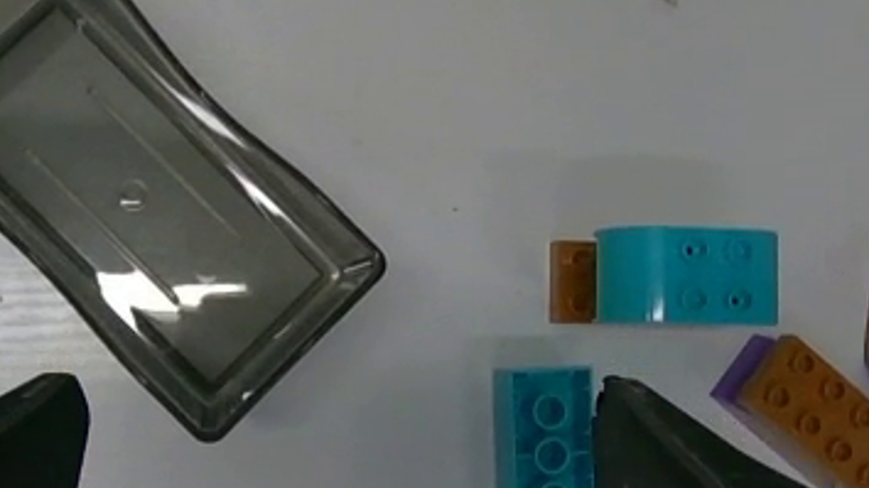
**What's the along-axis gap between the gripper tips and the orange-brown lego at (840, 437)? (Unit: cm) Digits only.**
10.4

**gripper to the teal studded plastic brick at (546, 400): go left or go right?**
right

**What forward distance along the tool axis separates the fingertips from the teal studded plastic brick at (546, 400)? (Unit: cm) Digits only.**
11.1

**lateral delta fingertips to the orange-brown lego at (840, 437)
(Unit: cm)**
18.6 right

